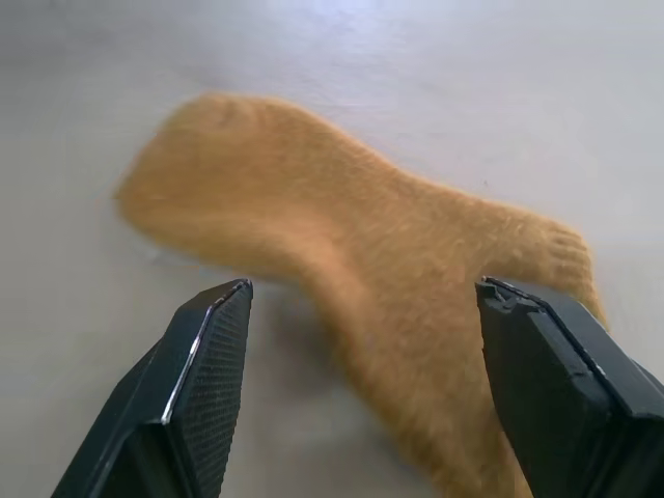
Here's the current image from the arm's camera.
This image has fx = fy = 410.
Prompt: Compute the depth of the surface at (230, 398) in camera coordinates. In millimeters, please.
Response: It's roughly 81 millimeters from the lens.

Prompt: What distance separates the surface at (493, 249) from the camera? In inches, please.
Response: 4.5 inches or so.

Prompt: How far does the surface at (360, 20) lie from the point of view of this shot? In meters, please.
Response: Close to 0.222 meters.

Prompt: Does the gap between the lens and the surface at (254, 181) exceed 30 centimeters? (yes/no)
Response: no

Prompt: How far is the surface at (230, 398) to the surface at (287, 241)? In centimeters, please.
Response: The distance is about 4.8 centimeters.

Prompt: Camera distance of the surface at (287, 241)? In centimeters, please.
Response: 11.5 centimeters from the camera.

